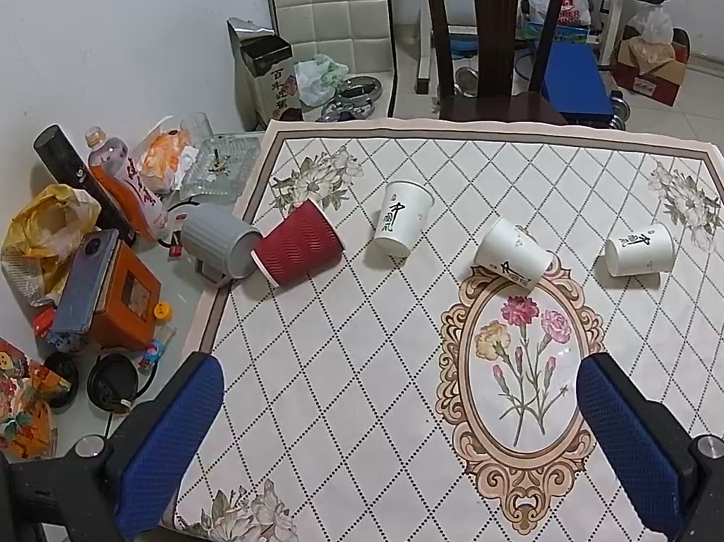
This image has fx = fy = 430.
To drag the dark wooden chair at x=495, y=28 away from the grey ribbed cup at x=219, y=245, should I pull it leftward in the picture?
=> no
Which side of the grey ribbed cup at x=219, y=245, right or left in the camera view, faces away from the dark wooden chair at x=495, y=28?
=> left
